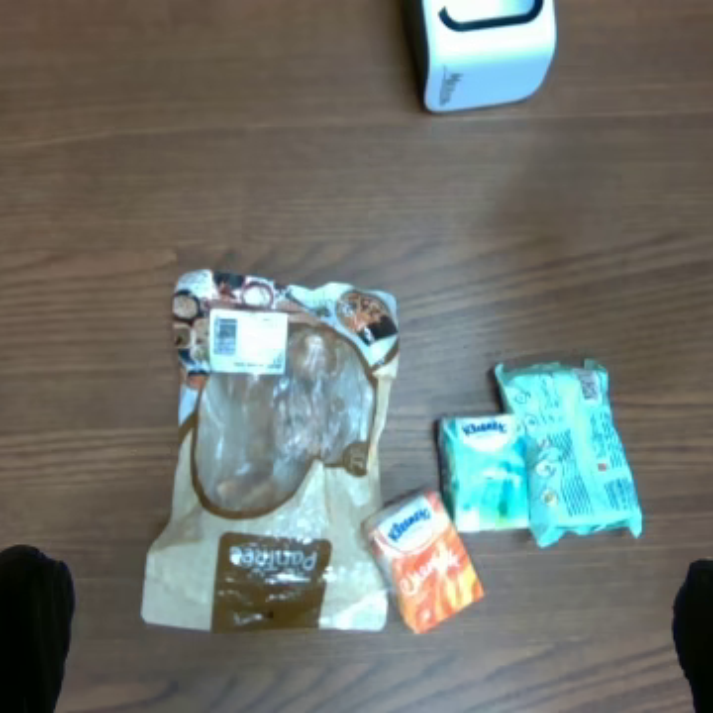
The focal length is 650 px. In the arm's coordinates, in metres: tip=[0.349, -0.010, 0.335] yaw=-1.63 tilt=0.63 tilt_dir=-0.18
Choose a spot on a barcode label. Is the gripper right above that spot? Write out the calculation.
Barcode label: at (246, 333)
Going straight down, the gripper lands at: (322, 494)
Error right in the picture ≈ -0.051 m
Error up in the picture ≈ 0.099 m
Picture right, in the arm's axes = (cos(yaw), sin(yaw)) = (cos(-1.63), sin(-1.63)) = (-0.059, -0.998)
Picture up, in the arm's axes = (-sin(yaw), cos(yaw)) = (0.998, -0.059)
Move = error right · picture right + error up · picture up = -0.051 · (-0.059, -0.998) + 0.099 · (0.998, -0.059) = (0.102, 0.045) m
Target = tip + move = (0.349, -0.010) + (0.102, 0.045) = (0.451, 0.035) m
Length of the move = √(0.102² + 0.045²) = 0.111 m
Lined up (within 0.02 m)? 0.111 ≥ 0.02, so no
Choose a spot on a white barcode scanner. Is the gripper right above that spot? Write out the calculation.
White barcode scanner: at (484, 40)
Going straight down, the gripper lands at: (322, 494)
Error right in the picture ≈ 0.098 m
Error up in the picture ≈ 0.293 m
Picture right, in the arm's axes = (cos(yaw), sin(yaw)) = (cos(-1.63), sin(-1.63)) = (-0.059, -0.998)
Picture up, in the arm's axes = (-sin(yaw), cos(yaw)) = (0.998, -0.059)
Move = error right · picture right + error up · picture up = 0.098 · (-0.059, -0.998) + 0.293 · (0.998, -0.059) = (0.287, -0.115) m
Target = tip + move = (0.349, -0.010) + (0.287, -0.115) = (0.636, -0.125) m
Length of the move = √(0.287² + (-0.115)²) = 0.309 m
Lined up (within 0.02 m)? 0.309 ≥ 0.02, so no
